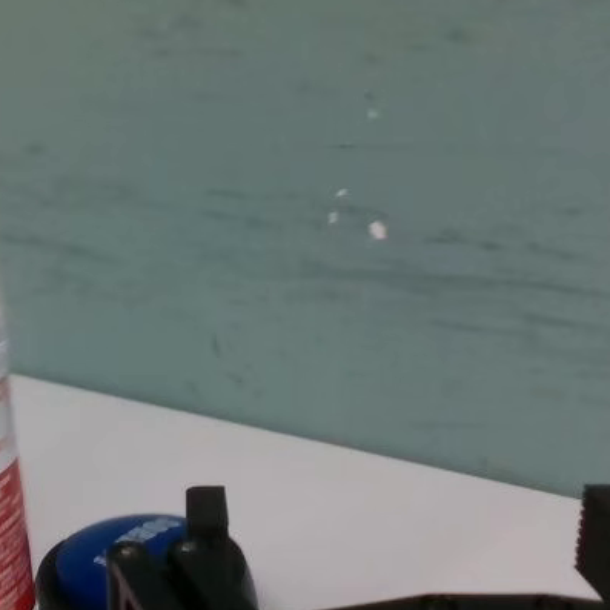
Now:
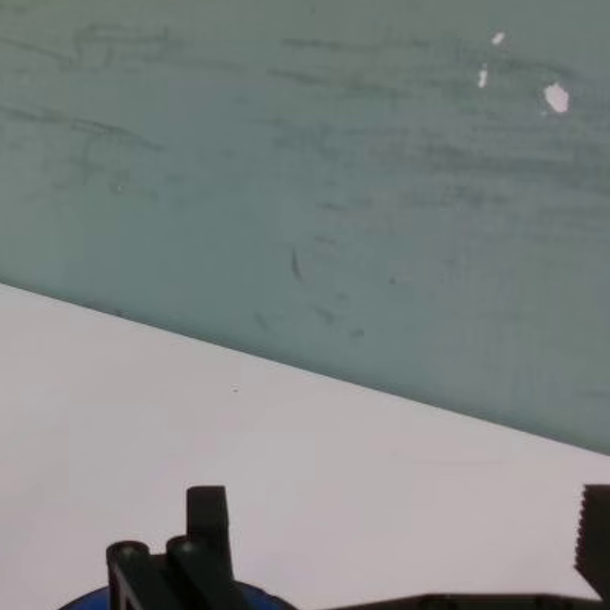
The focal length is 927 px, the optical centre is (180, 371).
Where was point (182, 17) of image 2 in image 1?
[131, 171]
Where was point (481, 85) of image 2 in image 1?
[331, 222]
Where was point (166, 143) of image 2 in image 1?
[119, 258]
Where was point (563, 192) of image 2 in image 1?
[385, 290]
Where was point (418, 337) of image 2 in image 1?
[301, 391]
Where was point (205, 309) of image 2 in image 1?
[147, 379]
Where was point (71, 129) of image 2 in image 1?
[45, 247]
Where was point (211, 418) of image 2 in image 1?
[156, 452]
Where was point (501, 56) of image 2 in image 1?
[342, 203]
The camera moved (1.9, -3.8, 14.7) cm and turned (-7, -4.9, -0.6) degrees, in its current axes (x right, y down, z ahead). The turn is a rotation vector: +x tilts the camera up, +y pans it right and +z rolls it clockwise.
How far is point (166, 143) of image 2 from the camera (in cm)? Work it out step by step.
Same point in image 1: (119, 258)
Lens distortion: small
Corrected for the turn = (119, 258) rotated by (7, 4.9, 0.6) degrees = (200, 141)
Disparity in x = 200 - 166 = 34 px
Pixels from centre = 200 - 180 = 20 px
Depth = (focal length * move right - pixels from centre * move ahead) / disparity = (927 * 1.9 - 20 * 14.7) / 34 = (1761.3 - 294) / 34 = 1467.3 / 34 = 43.2 cm
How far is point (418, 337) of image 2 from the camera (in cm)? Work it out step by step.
Same point in image 1: (301, 391)
Lens distortion: small
Corrected for the turn = (301, 391) rotated by (7, 4.9, 0.6) degrees = (384, 279)
Disparity in y = 279 - 337 = -58 px
Pixels from centre = 279 - 371 = -92 px
Depth = (focal length * move down - pixels from centre * move ahead) / disparity = (927 * (-3.8) - (-92) * 14.7) / (-58) = (-3522.6 - (-1352.4)) / (-58) = -2170.2 / (-58) = 37.4 cm
